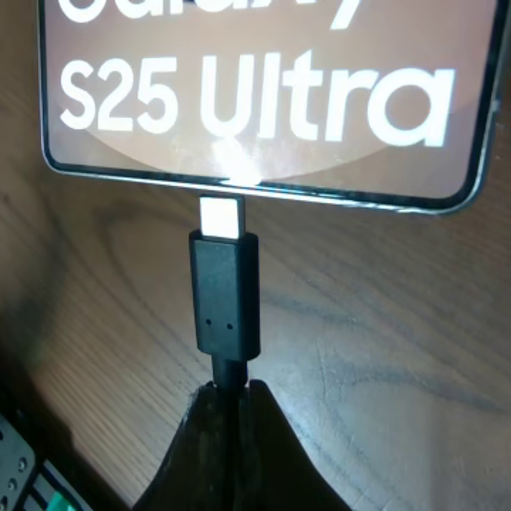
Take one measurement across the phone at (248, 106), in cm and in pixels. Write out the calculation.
Physical size ≈ 7.9 cm
Endpoints: (41, 106), (498, 106)
Size in the image = 498 − 41 = 457 px
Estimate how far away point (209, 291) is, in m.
0.09
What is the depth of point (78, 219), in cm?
37.5
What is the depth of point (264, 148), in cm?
7.3
